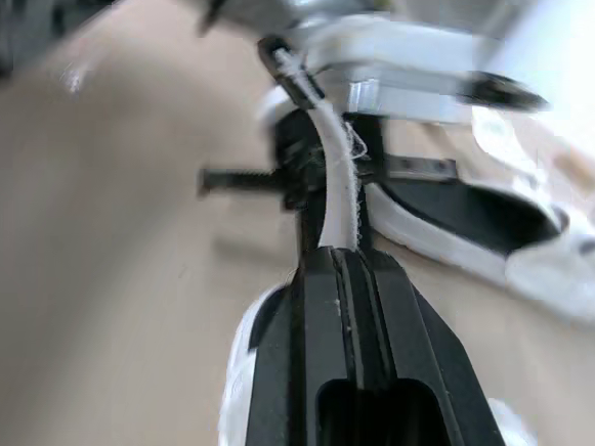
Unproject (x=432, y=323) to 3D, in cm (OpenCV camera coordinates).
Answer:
(2.3, 1.7, 6.7)

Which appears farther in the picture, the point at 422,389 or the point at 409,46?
the point at 409,46

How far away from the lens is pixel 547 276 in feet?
0.842

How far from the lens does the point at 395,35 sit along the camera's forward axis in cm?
11.1

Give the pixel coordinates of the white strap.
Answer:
(334, 181)

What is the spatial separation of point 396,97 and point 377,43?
0.64 inches

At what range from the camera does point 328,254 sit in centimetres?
8.1

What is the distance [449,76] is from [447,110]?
0.011m

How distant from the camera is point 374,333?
0.064m

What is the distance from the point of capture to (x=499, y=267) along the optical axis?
25.8 cm

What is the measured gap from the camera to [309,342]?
0.061 m

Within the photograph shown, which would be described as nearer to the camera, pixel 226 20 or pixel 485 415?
pixel 485 415

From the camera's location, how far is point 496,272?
261 millimetres

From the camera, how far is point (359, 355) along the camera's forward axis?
6.0 centimetres

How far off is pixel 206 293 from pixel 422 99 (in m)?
0.133

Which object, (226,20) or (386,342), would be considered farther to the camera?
(226,20)

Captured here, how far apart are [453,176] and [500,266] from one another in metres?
0.108

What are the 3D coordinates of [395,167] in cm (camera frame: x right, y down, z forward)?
(4.1, -2.3, 16.7)
